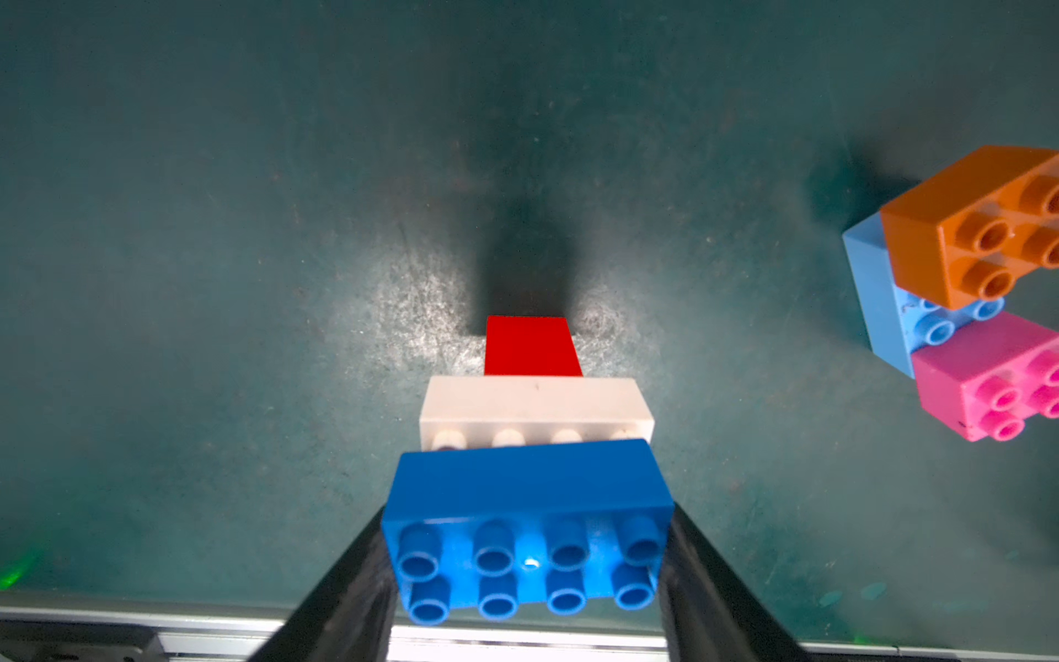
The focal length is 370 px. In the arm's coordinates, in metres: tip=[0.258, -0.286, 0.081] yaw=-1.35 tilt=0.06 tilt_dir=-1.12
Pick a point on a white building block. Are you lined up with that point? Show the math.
White building block: at (533, 406)
Going straight down, the gripper lands at: (526, 533)
Gap right in the image ~ 0.003 m
Gap up in the image ~ 0.024 m
Image right, in the arm's axes = (cos(yaw), sin(yaw)) = (cos(-1.35), sin(-1.35)) = (0.219, -0.976)
Image up, in the arm's axes = (-sin(yaw), cos(yaw)) = (0.976, 0.219)
Move = gap right * image right + gap up * image up = 0.003 * (0.219, -0.976) + 0.024 * (0.976, 0.219) = (0.024, 0.002) m
New position = tip + move = (0.258, -0.286) + (0.024, 0.002) = (0.282, -0.284) m
Distance to move = sqrt(0.024**2 + 0.002**2) = 0.024 m
Lined up (within 0.02 m)? 0.024 >= 0.02, so no
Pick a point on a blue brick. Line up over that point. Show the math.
Blue brick: at (527, 486)
Going straight down, the gripper lands at: (526, 533)
Gap right in the image ~ 0.000 m
Gap up in the image ~ 0.023 m
Image right, in the arm's axes = (cos(yaw), sin(yaw)) = (cos(-1.35), sin(-1.35)) = (0.219, -0.976)
Image up, in the arm's axes = (-sin(yaw), cos(yaw)) = (0.976, 0.219)
Move = gap right * image right + gap up * image up = 0.000 * (0.219, -0.976) + 0.023 * (0.976, 0.219) = (0.022, 0.005) m
New position = tip + move = (0.258, -0.286) + (0.022, 0.005) = (0.280, -0.281) m
Distance to move = sqrt(0.022**2 + 0.005**2) = 0.023 m
Already lined up (within 0.02 m)? 0.023 >= 0.02, so no
